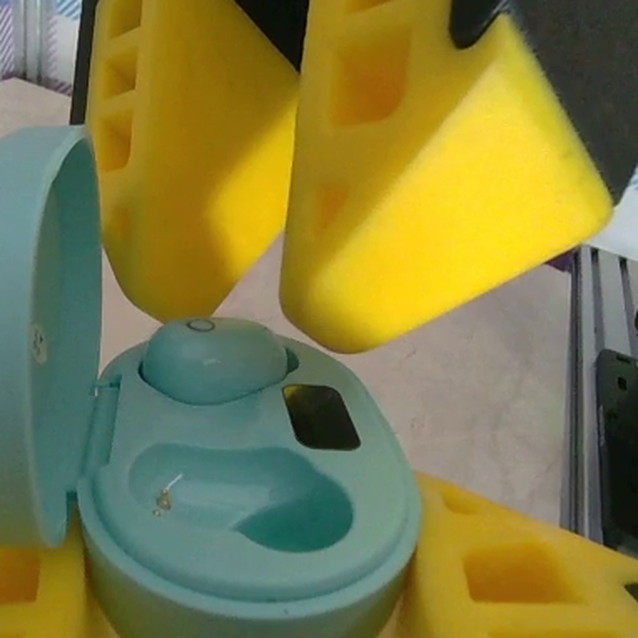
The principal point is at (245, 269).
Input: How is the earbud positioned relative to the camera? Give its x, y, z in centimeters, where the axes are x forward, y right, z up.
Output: (8.8, -0.6, -1.2)
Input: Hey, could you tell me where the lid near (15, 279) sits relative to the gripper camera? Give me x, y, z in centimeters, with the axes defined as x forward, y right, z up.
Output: (4.9, -1.7, -0.1)
